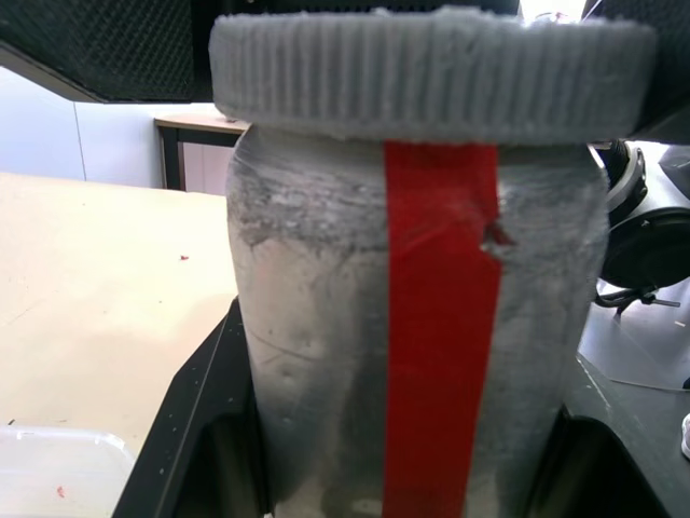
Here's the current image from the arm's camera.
How far from the point at (x=22, y=300) is the point at (x=149, y=92) in cm?
39.7 cm.
Kindly provide the distance between the point at (x=284, y=461) and the point at (x=274, y=479). (in cm)
0.6 cm.
distance from the point at (x=262, y=421) to the point at (x=153, y=436) in cm?
1.5 cm.
Estimate depth: the point at (x=22, y=300). (in cm)
36.4 cm.
Which one is more distant from the lens: the point at (x=625, y=223) or the point at (x=153, y=436)?
The point at (x=625, y=223).
